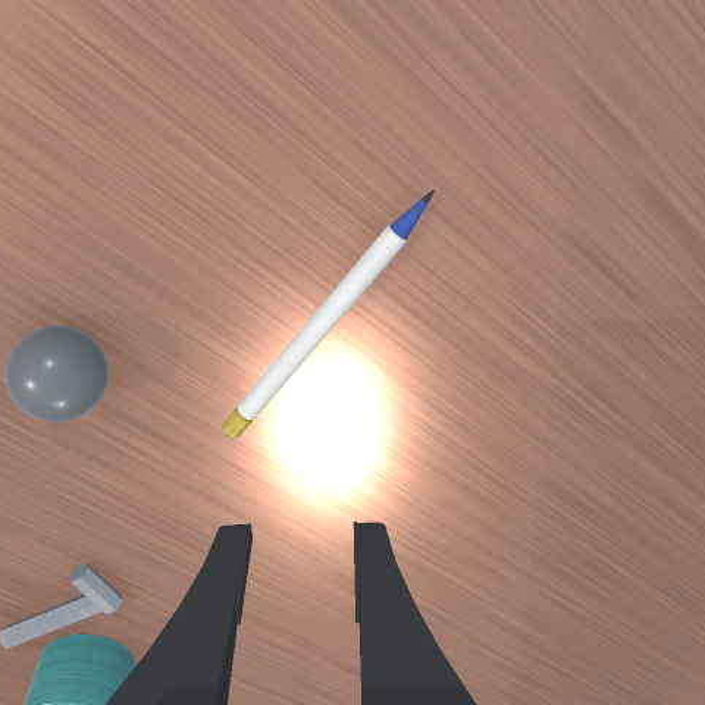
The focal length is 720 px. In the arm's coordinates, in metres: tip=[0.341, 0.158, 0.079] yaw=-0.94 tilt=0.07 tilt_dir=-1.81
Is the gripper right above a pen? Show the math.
Pen: at (325, 319)
Going straight down, the gripper lands at: (300, 305)
Offset right in the picture ≈ 0.007 m
Offset up in the picture ≈ -0.002 m
Picture right, in the arm's axes = (cos(yaw), sin(yaw)) = (cos(-0.94), sin(-0.94)) = (0.590, -0.808)
Picture up, in the arm's axes = (-sin(yaw), cos(yaw)) = (0.808, 0.590)
Move = offset right × picture right + offset up × picture up = 0.007 × (0.590, -0.808) + (-0.002) × (0.808, 0.590) = (0.003, -0.007) m
Target = tip + move = (0.341, 0.158) + (0.003, -0.007) = (0.344, 0.151) m
Distance to move = √(0.003² + (-0.007)²) = 0.008 m
Lined up (within 0.02 m)? 0.008 < 0.02, so yes
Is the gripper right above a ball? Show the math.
Ball: at (56, 373)
Going straight down, the gripper lands at: (300, 305)
Offset right in the picture ≈ -0.070 m
Offset up in the picture ≈ -0.004 m
Picture right, in the arm's axes = (cos(yaw), sin(yaw)) = (cos(-0.94), sin(-0.94)) = (0.590, -0.808)
Picture up, in the arm's axes = (-sin(yaw), cos(yaw)) = (0.808, 0.590)
Move = offset right × picture right + offset up × picture up = -0.070 × (0.590, -0.808) + (-0.004) × (0.808, 0.590) = (-0.045, 0.054) m
Target = tip + move = (0.341, 0.158) + (-0.045, 0.054) = (0.296, 0.212) m
Distance to move = √((-0.045)² + 0.054²) = 0.070 m
Lined up (within 0.02 m)? 0.070 ≥ 0.02, so no
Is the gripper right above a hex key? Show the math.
Hex key: at (66, 611)
Going straight down, the gripper lands at: (300, 305)
Offset right in the picture ≈ -0.101 m
Offset up in the picture ≈ -0.132 m
Picture right, in the arm's axes = (cos(yaw), sin(yaw)) = (cos(-0.94), sin(-0.94)) = (0.590, -0.808)
Picture up, in the arm's axes = (-sin(yaw), cos(yaw)) = (0.808, 0.590)
Move = offset right × picture right + offset up × picture up = -0.101 × (0.590, -0.808) + (-0.132) × (0.808, 0.590) = (-0.166, 0.004) m
Target = tip + move = (0.341, 0.158) + (-0.166, 0.004) = (0.175, 0.162) m
Distance to move = √((-0.166)² + 0.004²) = 0.166 m
Lined up (within 0.02 m)? 0.166 ≥ 0.02, so no
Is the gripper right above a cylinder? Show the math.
Cylinder: at (80, 671)
Going straight down, the gripper lands at: (300, 305)
Offset right in the picture ≈ -0.098 m
Offset up in the picture ≈ -0.155 m
Picture right, in the arm's axes = (cos(yaw), sin(yaw)) = (cos(-0.94), sin(-0.94)) = (0.590, -0.808)
Picture up, in the arm's axes = (-sin(yaw), cos(yaw)) = (0.808, 0.590)
Move = offset right × picture right + offset up × picture up = -0.098 × (0.590, -0.808) + (-0.155) × (0.808, 0.590) = (-0.183, -0.012) m
Target = tip + move = (0.341, 0.158) + (-0.183, -0.012) = (0.158, 0.146) m
Distance to move = √((-0.183)² + (-0.012)²) = 0.183 m
Lined up (within 0.02 m)? 0.183 ≥ 0.02, so no
